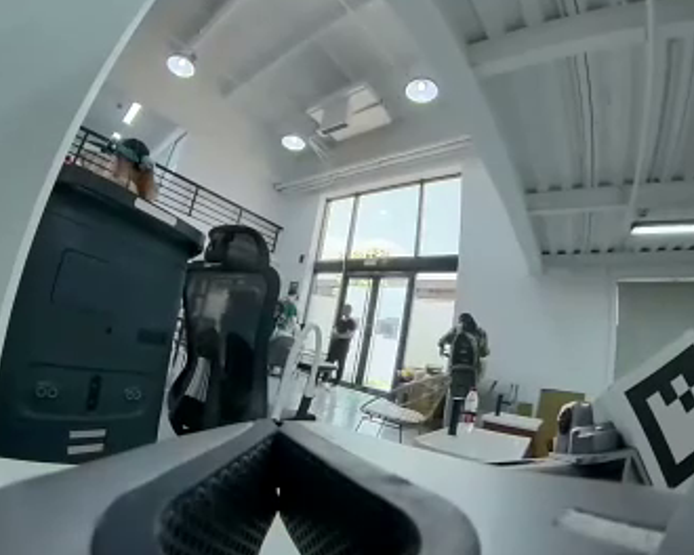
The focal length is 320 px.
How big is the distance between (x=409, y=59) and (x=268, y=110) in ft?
10.422

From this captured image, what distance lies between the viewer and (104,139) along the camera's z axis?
14.410 ft

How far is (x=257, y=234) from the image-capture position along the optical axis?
1.125 meters

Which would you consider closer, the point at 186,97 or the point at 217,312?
the point at 217,312

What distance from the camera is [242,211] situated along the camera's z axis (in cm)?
660.0

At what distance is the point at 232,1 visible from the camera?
11.905 ft

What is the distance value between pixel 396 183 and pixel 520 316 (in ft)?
11.242

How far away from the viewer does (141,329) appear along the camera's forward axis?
68.6 cm

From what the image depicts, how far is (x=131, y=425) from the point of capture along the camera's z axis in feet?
2.146

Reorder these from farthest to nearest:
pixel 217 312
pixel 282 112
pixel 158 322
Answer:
pixel 282 112
pixel 217 312
pixel 158 322

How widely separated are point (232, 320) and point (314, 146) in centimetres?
631.8

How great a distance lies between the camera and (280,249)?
7.481m

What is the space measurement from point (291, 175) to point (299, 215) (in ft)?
3.648

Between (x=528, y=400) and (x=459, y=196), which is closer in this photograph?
(x=528, y=400)

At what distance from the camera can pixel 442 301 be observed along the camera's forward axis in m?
5.513

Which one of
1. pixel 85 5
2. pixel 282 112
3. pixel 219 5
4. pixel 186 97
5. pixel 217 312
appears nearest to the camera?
pixel 85 5

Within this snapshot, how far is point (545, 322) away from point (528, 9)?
13.258 feet

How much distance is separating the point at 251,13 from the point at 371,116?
277.8cm

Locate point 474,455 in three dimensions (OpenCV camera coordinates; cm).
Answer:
(50.3, 67.1, 112.9)

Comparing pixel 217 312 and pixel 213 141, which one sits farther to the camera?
pixel 213 141

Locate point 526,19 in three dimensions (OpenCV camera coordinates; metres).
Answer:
(1.054, -1.366, 1.376)

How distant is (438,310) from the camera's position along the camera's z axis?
5.513 m

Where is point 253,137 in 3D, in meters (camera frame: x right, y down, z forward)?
(-2.069, -3.244, 6.664)
